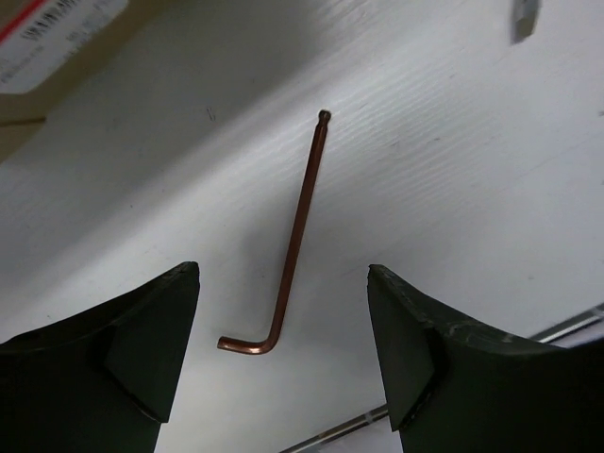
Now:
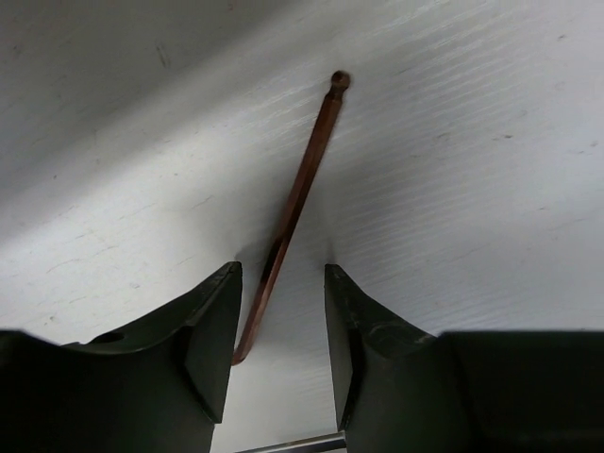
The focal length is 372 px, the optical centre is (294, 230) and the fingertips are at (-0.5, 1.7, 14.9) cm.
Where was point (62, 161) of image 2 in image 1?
[138, 194]
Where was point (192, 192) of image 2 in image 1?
[229, 205]
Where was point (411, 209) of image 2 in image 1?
[383, 198]
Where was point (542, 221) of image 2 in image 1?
[474, 195]
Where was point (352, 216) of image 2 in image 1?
[344, 209]
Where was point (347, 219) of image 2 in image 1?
[340, 211]
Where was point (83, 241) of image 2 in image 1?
[148, 255]
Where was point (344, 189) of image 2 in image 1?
[336, 189]
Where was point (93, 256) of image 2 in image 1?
[155, 267]
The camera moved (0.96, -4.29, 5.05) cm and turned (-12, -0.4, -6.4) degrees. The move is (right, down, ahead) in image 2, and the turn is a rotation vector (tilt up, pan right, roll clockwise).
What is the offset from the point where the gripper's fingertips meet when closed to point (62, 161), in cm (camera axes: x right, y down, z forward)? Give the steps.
In image 1: (138, 194)
Lens distortion: small
Corrected for the turn = (138, 194) rotated by (12, 0.4, 6.4) degrees = (143, 95)
Shift in x = 143 - 62 = 81 px
Pixels from centre = 143 - 294 = -151 px
Depth = (focal length * move right - pixels from centre * move ahead) / shift = (372 * 0.96 - (-151) * 5.05) / 81 = (357.12 - (-762.55)) / 81 = 1119.67 / 81 = 13.8 cm
Right of the camera = (x - centre x) * depth / focal length = (62 - 294) * 13.8 / 372 = -8.6 cm
Down from the camera = (y - centre y) * depth / focal length = (161 - 230) * 13.8 / 372 = -2.6 cm
Offset = (right, down, depth) - fingertips = (-8.6, -2.6, 13.8) - (-0.5, 1.7, 14.9) = (-8.1, -4.3, -1.1) cm
Would closing now pinch that exact spot? no
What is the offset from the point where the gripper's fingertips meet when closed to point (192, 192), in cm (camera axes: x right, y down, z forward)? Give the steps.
In image 1: (229, 205)
Lens distortion: small
Corrected for the turn = (229, 205) rotated by (12, 0.4, 6.4) degrees = (237, 117)
Shift in y = 117 - 192 = -75 px
Pixels from centre = 117 - 230 = -113 px
Depth = (focal length * move down - pixels from centre * move ahead) / shift = (372 * (-4.29) - (-113) * 5.05) / (-75) = (-1595.88 - (-570.65)) / (-75) = -1025.23 / (-75) = 13.7 cm
Right of the camera = (x - centre x) * depth / focal length = (192 - 294) * 13.7 / 372 = -3.8 cm
Down from the camera = (y - centre y) * depth / focal length = (192 - 230) * 13.7 / 372 = -1.4 cm
Offset = (right, down, depth) - fingertips = (-3.8, -1.4, 13.7) - (-0.5, 1.7, 14.9) = (-3.3, -3.1, -1.2) cm
Would closing now pinch that exact spot? no
